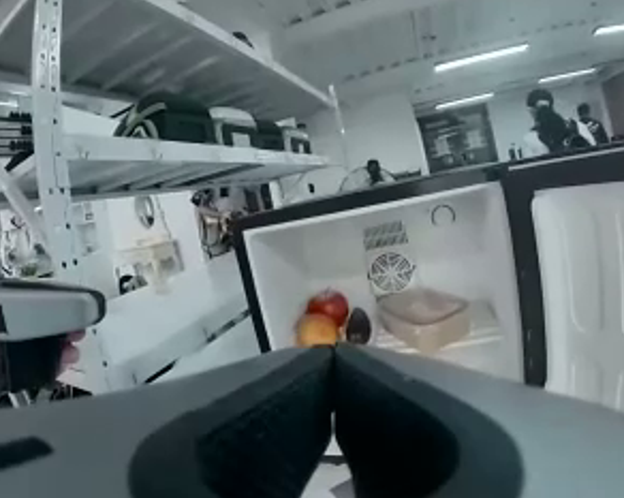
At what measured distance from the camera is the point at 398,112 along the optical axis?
184.48 inches

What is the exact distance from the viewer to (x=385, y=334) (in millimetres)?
562

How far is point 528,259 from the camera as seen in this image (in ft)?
1.08

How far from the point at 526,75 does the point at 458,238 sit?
5064mm

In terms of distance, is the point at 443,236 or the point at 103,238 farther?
the point at 103,238

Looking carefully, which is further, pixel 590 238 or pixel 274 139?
pixel 274 139

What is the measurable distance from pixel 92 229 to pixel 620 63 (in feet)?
28.64

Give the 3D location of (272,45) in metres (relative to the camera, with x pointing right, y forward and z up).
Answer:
(-0.415, 2.737, 1.956)

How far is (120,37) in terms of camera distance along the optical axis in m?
0.76

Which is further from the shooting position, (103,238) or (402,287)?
(103,238)

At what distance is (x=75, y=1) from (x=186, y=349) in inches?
33.91

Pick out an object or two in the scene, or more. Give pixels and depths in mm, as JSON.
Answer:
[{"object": "beige container", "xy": [426, 315], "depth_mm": 500}]

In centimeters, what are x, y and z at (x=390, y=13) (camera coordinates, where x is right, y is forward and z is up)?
(68.9, 235.4, 209.1)

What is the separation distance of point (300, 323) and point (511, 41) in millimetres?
4954

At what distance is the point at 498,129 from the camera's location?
14.569ft

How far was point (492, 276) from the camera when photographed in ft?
1.61

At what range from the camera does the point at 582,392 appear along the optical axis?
12.26 inches

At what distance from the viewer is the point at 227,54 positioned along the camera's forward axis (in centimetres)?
103.3
